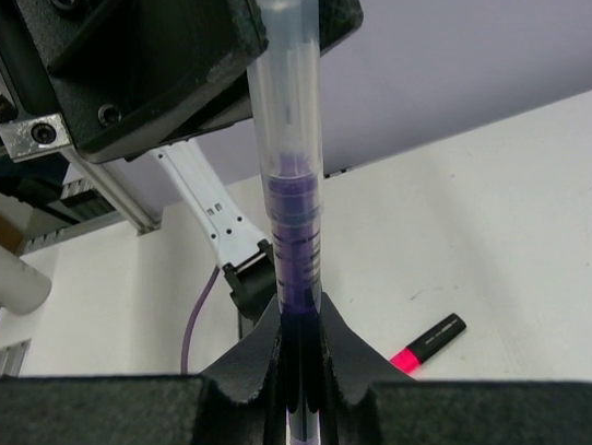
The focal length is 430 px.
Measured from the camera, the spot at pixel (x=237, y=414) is 4.4 cm away.
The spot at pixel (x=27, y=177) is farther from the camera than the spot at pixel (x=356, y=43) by 95.9 cm.
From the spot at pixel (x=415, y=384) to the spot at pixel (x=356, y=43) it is 64.3 cm.
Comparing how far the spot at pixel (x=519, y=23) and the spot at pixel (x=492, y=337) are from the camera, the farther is the spot at pixel (x=519, y=23).
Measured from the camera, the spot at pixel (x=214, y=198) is 48.2 cm away.
